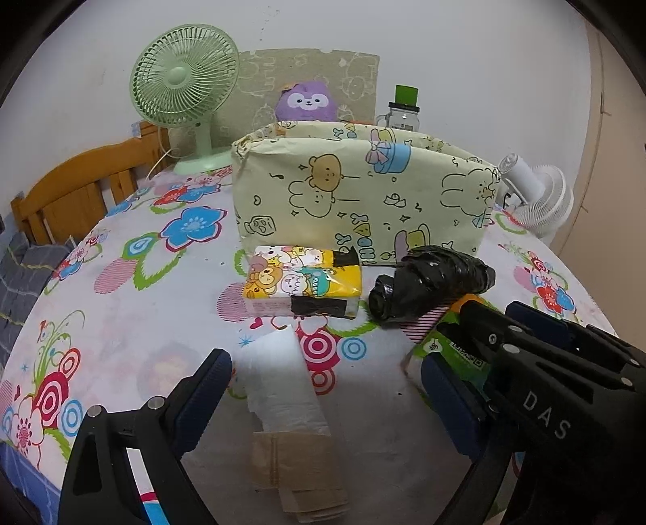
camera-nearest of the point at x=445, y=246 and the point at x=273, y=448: the point at x=273, y=448
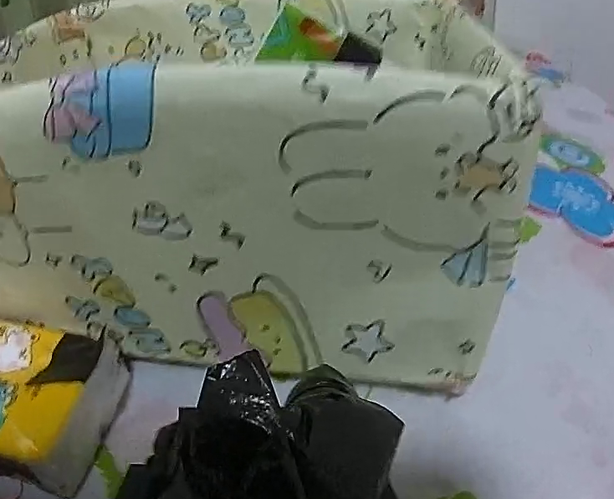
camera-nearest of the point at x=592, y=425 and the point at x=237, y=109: the point at x=237, y=109
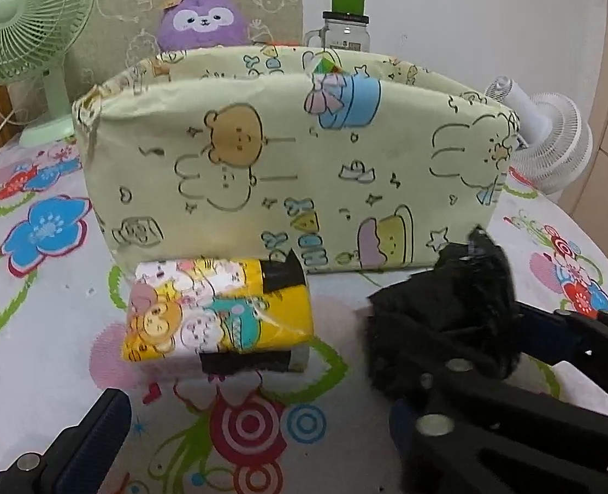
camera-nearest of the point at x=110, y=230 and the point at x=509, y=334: the point at x=509, y=334
